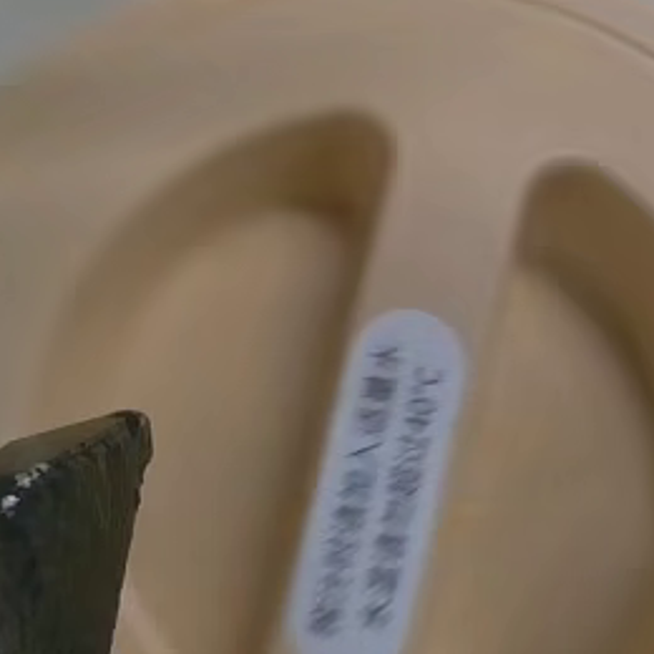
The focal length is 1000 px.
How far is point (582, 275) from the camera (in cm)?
11.7
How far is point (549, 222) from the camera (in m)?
0.115
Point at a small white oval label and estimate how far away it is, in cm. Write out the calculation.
Location: (373, 519)
Edge pixels: (318, 484), (435, 512)
Span in the image = √((435 − 318)² + (512 − 484)²) = 120 px
Real span ≈ 1.2 cm
Distance from the camera = focal length × real span ÷ span in the image = 1000 × 1.2 ÷ 120 = 10.0 cm
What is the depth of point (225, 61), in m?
0.112
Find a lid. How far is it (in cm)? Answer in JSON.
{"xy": [489, 310], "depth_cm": 10.6}
